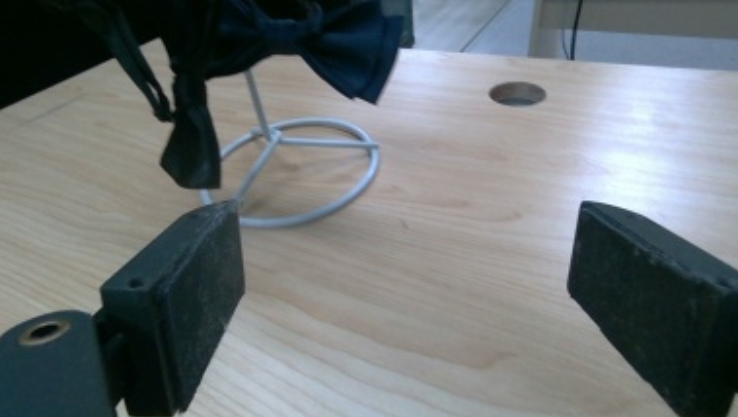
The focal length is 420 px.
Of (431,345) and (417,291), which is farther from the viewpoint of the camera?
(417,291)

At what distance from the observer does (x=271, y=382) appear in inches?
7.79

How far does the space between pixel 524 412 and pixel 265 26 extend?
21.1cm

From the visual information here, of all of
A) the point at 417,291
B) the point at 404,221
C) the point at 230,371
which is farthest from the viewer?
the point at 404,221

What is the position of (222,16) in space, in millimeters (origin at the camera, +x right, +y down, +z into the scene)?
(-69, -91, 200)

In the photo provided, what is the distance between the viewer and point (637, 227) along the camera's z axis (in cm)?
8.1

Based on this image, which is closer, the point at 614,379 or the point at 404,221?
the point at 614,379

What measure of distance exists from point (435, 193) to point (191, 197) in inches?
7.01

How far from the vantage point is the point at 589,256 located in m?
0.089

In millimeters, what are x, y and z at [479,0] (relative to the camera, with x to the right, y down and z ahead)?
(713, -1334, 2683)

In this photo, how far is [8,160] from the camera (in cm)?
39.5

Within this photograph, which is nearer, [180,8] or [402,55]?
[180,8]

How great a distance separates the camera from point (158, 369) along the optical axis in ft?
0.216

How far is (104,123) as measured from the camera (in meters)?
0.431

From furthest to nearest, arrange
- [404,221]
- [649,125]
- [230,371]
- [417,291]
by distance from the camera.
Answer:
[649,125] → [404,221] → [417,291] → [230,371]

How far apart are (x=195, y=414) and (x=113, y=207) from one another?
0.193 metres

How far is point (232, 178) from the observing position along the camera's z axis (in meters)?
0.329

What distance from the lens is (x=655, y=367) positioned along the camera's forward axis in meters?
0.072

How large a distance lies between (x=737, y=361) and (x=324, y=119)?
0.335m

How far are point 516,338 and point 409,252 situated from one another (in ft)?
0.250

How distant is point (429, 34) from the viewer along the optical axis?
2.328 meters

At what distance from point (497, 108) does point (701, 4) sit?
3.972ft

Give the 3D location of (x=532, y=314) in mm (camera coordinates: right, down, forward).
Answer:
(81, 52, 208)
